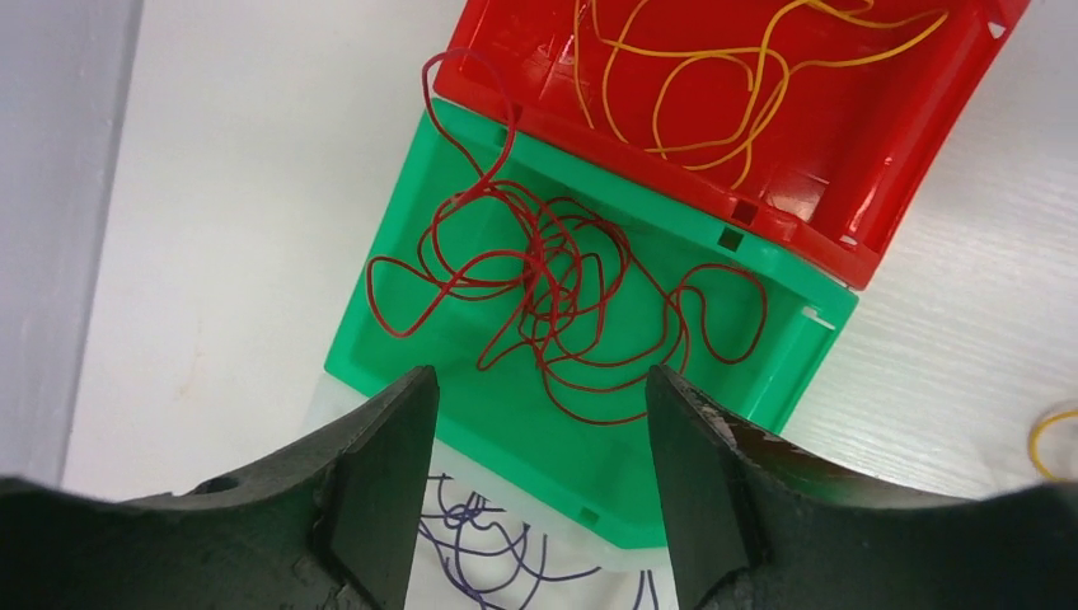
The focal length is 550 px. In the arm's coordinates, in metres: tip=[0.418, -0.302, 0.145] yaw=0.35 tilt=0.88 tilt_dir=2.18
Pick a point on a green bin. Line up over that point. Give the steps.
Green bin: at (793, 356)
Where the gripper would land: (618, 334)
Gap right in the image ≈ 0.075 m
Gap up in the image ≈ -0.004 m
Image right, in the arm's axes = (cos(yaw), sin(yaw)) = (cos(0.35), sin(0.35)) = (0.939, 0.343)
Image up, in the arm's axes = (-sin(yaw), cos(yaw)) = (-0.343, 0.939)
Move = gap right × image right + gap up × image up = 0.075 × (0.939, 0.343) + (-0.004) × (-0.343, 0.939) = (0.072, 0.022) m
Target = tip + move = (0.418, -0.302) + (0.072, 0.022) = (0.490, -0.280) m
Distance to move = √(0.072² + 0.022²) = 0.075 m
Already lined up (within 0.02 m)? 0.075 ≥ 0.02, so no
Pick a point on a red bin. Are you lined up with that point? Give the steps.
Red bin: at (610, 140)
Where the gripper would land: (618, 334)
Gap right in the image ≈ 0.010 m
Gap up in the image ≈ 0.074 m
Image right, in the arm's axes = (cos(yaw), sin(yaw)) = (cos(0.35), sin(0.35)) = (0.939, 0.343)
Image up, in the arm's axes = (-sin(yaw), cos(yaw)) = (-0.343, 0.939)
Move = gap right × image right + gap up × image up = 0.010 × (0.939, 0.343) + 0.074 × (-0.343, 0.939) = (-0.016, 0.073) m
Target = tip + move = (0.418, -0.302) + (-0.016, 0.073) = (0.402, -0.229) m
Distance to move = √((-0.016)² + 0.073²) = 0.075 m
Lined up (within 0.02 m)? 0.075 ≥ 0.02, so no
